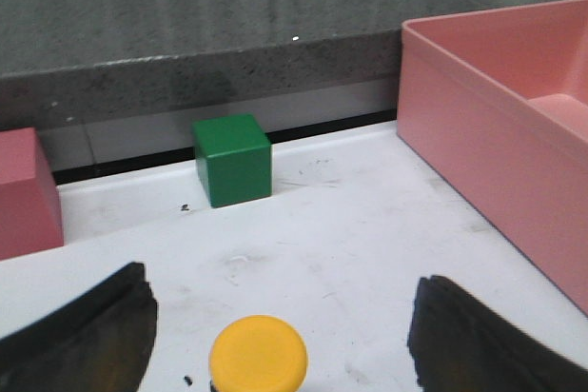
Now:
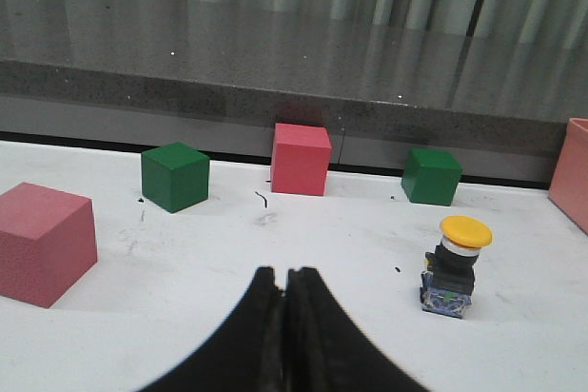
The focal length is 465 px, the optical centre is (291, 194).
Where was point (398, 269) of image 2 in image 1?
[189, 380]
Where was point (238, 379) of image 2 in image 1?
on the gripper
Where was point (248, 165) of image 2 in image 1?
out of view
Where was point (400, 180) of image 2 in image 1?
[195, 167]
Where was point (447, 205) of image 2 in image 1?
[267, 195]
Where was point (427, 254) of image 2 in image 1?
[211, 387]
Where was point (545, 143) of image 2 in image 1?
[378, 63]
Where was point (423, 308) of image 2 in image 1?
out of view
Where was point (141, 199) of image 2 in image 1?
out of view
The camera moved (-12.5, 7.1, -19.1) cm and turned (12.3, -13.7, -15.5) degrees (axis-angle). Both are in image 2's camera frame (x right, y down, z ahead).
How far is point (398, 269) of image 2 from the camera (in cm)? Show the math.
Match in image 1: (189, 380)
Lens distortion: small
Corrected for the turn = (189, 380) rotated by (-12.3, 13.7, 15.5) degrees = (233, 475)
Shift in y = 475 - 269 = 206 px
Pixels from centre = 475 - 194 = 281 px
Depth = (focal length * move down - pixels from centre * move ahead) / shift = (465 * 7.1 - 281 * (-19.1)) / 206 = (3301.5 - (-5367.1)) / 206 = 8668.6 / 206 = 42.1 cm
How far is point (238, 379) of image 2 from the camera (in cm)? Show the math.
Match in image 1: it moves with the camera, so can't triangulate
Depth ~ 6.8 cm
